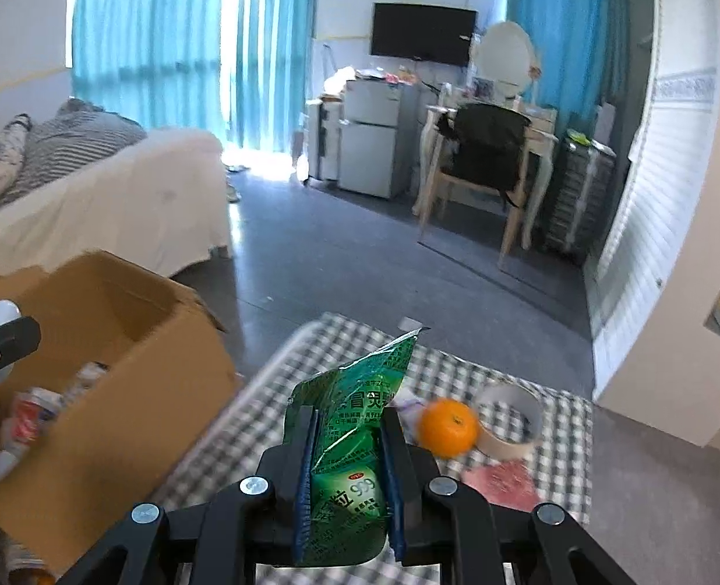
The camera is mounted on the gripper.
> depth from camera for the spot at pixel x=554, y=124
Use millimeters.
It's about 1831 millimeters away.
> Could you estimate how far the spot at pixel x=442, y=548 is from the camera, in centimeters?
Estimated at 5.8 centimeters.
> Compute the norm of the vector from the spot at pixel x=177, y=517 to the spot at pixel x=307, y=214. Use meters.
That's roughly 2.154 meters.
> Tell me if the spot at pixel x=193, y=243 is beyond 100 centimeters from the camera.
yes
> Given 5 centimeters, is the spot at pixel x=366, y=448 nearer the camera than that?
no
